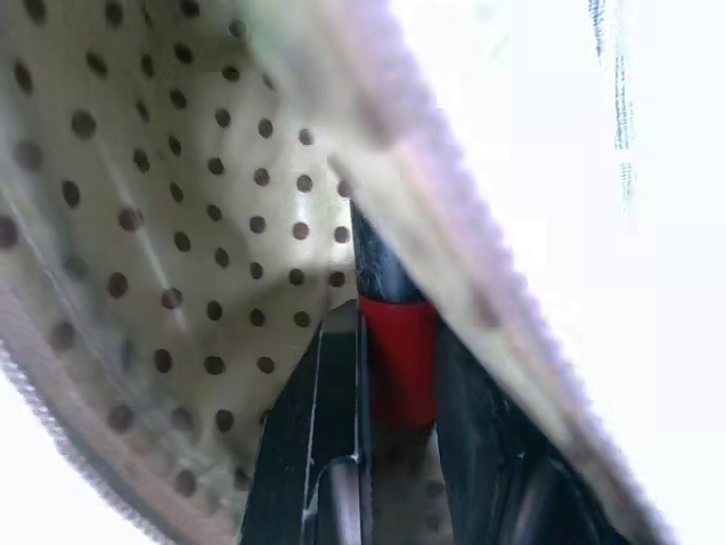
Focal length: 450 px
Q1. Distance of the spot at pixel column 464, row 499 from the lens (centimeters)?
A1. 6.3

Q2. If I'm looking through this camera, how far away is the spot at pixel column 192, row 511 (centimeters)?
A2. 6.6

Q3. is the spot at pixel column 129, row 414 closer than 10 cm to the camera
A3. yes

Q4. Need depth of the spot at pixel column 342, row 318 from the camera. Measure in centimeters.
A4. 7.4

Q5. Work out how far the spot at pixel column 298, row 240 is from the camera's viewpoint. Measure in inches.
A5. 3.9

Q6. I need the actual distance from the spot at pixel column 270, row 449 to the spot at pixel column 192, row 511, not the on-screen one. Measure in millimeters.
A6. 21

